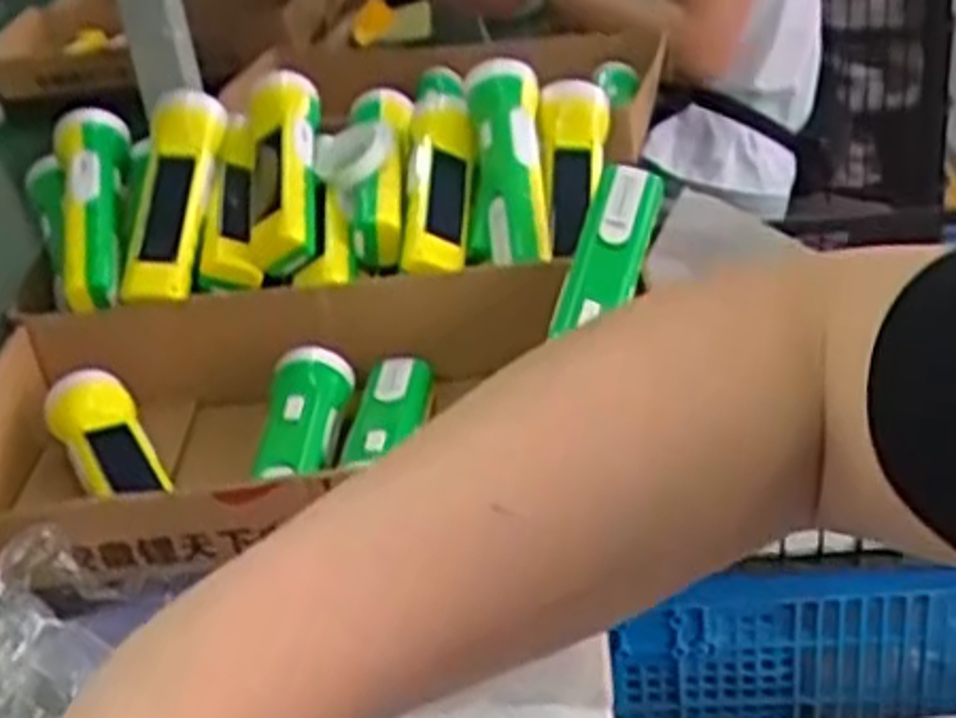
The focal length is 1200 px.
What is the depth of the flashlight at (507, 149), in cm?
81.7
